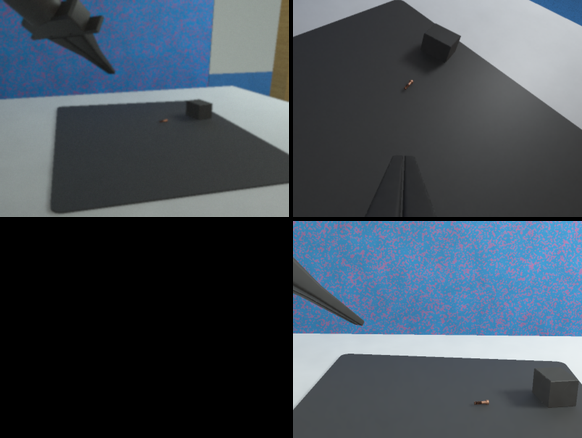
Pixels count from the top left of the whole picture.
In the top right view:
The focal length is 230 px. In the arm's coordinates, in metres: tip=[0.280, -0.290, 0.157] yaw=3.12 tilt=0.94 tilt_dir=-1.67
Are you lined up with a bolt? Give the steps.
Bolt: pixel (408, 84)
Spot straight below the gripper: (388, 207)
Offset right in the picture ≈ 0.015 m
Offset up in the picture ≈ 0.157 m
Picture right, in the arm's axes = (cos(yaw), sin(yaw)) = (cos(3.12), sin(3.12)) = (-1.000, 0.022)
Picture up, in the arm's axes = (-sin(yaw), cos(yaw)) = (-0.022, -1.000)
Move = offset right × picture right + offset up × picture up = 0.015 × (-1.000, 0.022) + 0.157 × (-0.022, -1.000) = (-0.018, -0.157) m
Target = tip + move = (0.280, -0.290) + (-0.018, -0.157) = (0.262, -0.447) m
Length of the move = √((-0.018)² + (-0.157)²) = 0.158 m
Lined up (within 0.02 m)? 0.158 ≥ 0.02, so no
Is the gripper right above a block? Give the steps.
Block: pixel (440, 42)
Spot straight below the gripper: (388, 207)
Offset right in the picture ≈ 0.057 m
Offset up in the picture ≈ 0.222 m
Picture right, in the arm's axes = (cos(yaw), sin(yaw)) = (cos(3.12), sin(3.12)) = (-1.000, 0.022)
Picture up, in the arm's axes = (-sin(yaw), cos(yaw)) = (-0.022, -1.000)
Move = offset right × picture right + offset up × picture up = 0.057 × (-1.000, 0.022) + 0.222 × (-0.022, -1.000) = (-0.062, -0.221) m
Target = tip + move = (0.280, -0.290) + (-0.062, -0.221) = (0.218, -0.511) m
Length of the move = √((-0.062)² + (-0.221)²) = 0.230 m
Lined up (within 0.02 m)? 0.230 ≥ 0.02, so no
